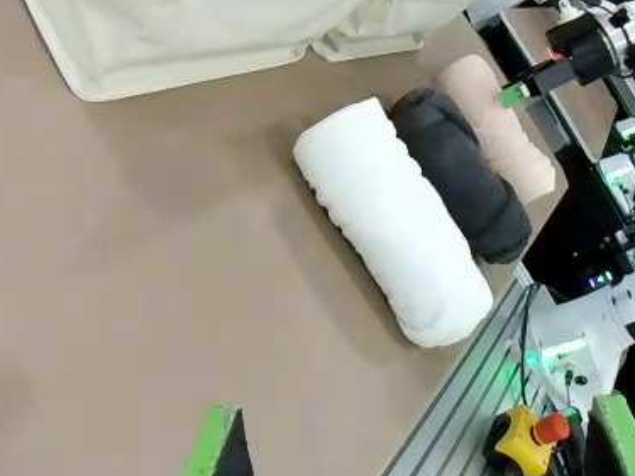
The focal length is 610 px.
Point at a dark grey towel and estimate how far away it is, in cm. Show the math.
Location: (483, 204)
Edges: (410, 92), (516, 257)
Size in pixels = √((516 - 410)² + (257 - 92)²) = 196 px
Physical size ≈ 21.3 cm
Depth = focal length × physical size / size in pixels = 610 × 21.3 / 196 = 66.3 cm
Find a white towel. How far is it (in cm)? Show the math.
Location: (359, 170)
Edges: (326, 117), (467, 335)
Size in pixels = √((467 - 326)² + (335 - 117)²) = 260 px
Physical size ≈ 20.9 cm
Depth = focal length × physical size / size in pixels = 610 × 20.9 / 260 = 49.0 cm
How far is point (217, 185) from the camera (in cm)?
42.7
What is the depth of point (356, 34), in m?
0.61
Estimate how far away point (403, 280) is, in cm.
48.9
